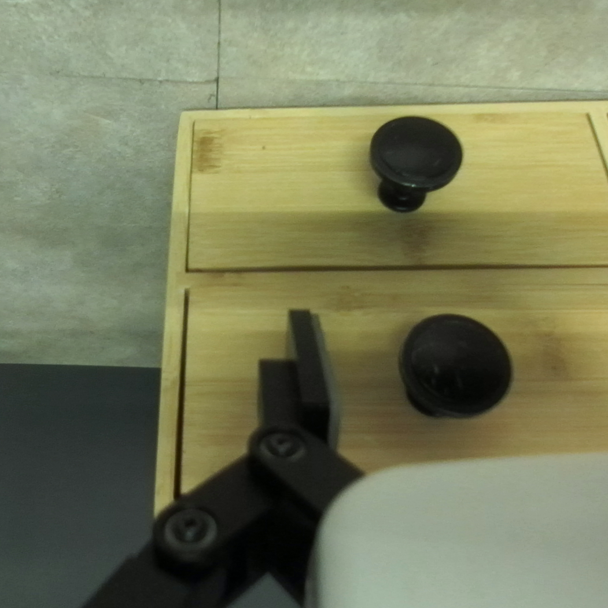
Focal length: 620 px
Give me the width of the knob located at (455, 364), please. -> Approximately 3 centimeters.
What's the camera depth reading for the knob located at (455, 364)? -> Approximately 18 centimeters.
